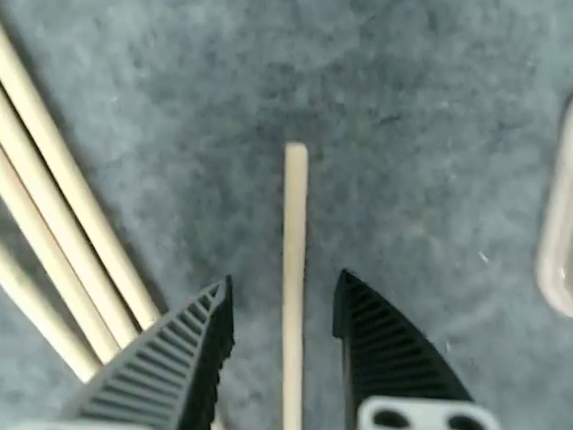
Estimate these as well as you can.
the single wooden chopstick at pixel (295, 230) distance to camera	12.3 cm
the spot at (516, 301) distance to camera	13.5 cm
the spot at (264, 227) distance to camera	12.4 cm
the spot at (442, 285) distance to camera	13.3 cm
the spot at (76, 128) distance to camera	11.1 cm
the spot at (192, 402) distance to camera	8.5 cm
